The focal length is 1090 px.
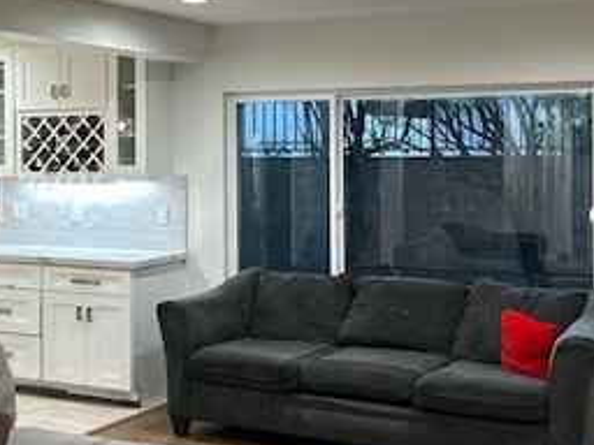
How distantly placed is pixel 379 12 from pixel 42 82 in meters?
2.35

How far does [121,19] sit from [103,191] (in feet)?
5.92

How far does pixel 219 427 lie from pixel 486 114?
2.36 m

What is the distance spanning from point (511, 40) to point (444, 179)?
3.06ft

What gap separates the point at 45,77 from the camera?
7131mm

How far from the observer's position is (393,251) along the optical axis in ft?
22.2

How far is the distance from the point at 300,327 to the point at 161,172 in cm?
147

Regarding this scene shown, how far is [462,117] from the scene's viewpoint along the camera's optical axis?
6.52 metres

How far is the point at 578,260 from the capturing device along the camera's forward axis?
630 cm

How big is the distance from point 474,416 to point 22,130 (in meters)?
3.67

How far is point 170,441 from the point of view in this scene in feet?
19.3

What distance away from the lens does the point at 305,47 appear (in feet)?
22.0

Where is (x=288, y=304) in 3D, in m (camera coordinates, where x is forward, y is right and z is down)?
(6.37, -0.05, 0.47)

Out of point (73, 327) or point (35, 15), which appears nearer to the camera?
point (35, 15)

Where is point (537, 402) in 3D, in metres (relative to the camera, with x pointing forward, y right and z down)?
(5.16, 1.07, 0.80)

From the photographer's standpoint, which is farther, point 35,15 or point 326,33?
point 326,33

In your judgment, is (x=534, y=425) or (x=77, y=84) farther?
(x=77, y=84)

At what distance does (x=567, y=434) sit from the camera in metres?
5.09

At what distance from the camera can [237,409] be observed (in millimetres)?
5825

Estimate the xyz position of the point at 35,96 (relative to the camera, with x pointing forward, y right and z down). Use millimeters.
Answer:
(7172, -1760, -851)

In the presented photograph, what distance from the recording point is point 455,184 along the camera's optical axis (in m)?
6.58
